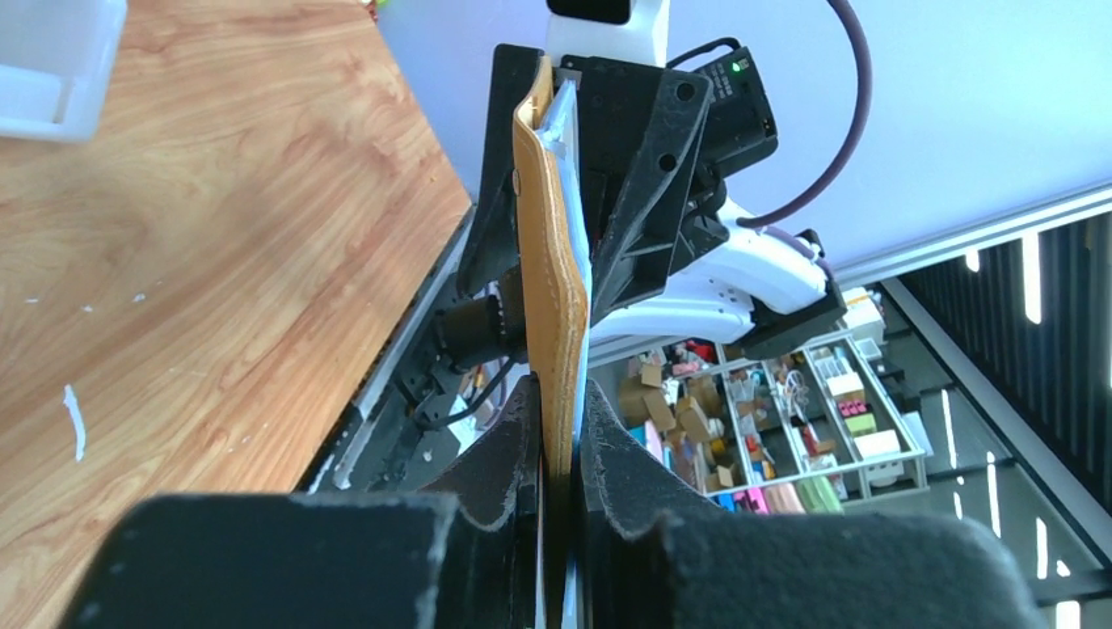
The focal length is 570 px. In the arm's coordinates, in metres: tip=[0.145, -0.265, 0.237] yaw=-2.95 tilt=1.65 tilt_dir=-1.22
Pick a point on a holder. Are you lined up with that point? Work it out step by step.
Holder: pixel (554, 262)
Spot straight below the gripper: (29, 568)
Offset right in the image ≈ -0.046 m (measured parallel to the ground, though from here the point appears right of the landing spot)
Offset up in the image ≈ -0.015 m (measured parallel to the ground, though from here the point appears above the landing spot)
Image right, in the arm's axes = (cos(yaw), sin(yaw)) = (cos(-2.95), sin(-2.95)) = (-0.982, -0.190)
Image up, in the arm's axes = (-sin(yaw), cos(yaw)) = (0.190, -0.982)
Move = offset right · image right + offset up · image up = -0.046 · (-0.982, -0.190) + (-0.015) · (0.190, -0.982) = (0.042, 0.023) m
Target = tip + move = (0.145, -0.265) + (0.042, 0.023) = (0.187, -0.242) m
Distance to move = √(0.042² + 0.023²) = 0.048 m
Lined up (within 0.02 m)? 0.048 ≥ 0.02, so no
